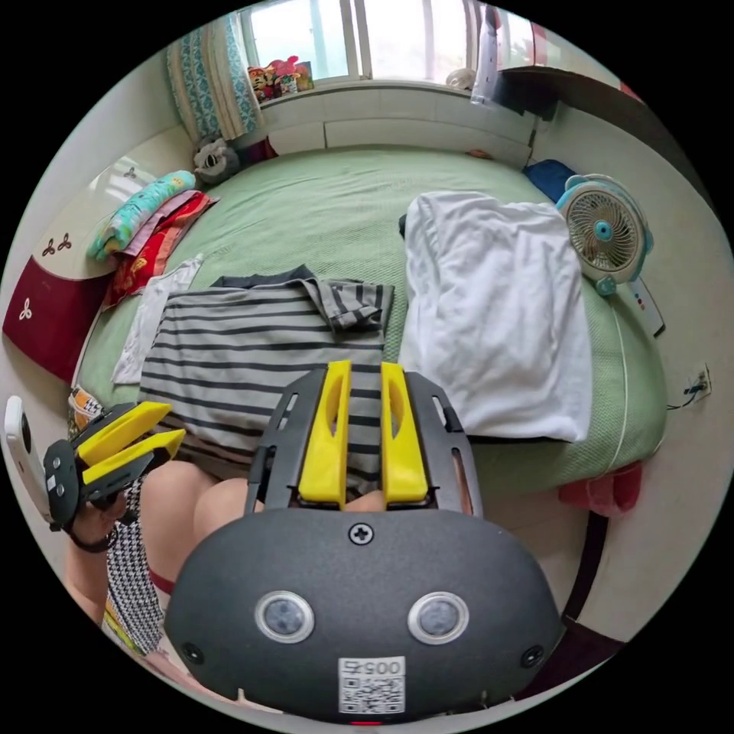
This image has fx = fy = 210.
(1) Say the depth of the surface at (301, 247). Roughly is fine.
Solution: 41 cm
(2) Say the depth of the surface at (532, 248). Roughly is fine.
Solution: 21 cm
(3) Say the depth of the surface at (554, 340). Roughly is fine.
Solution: 18 cm
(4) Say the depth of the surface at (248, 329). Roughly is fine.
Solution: 33 cm
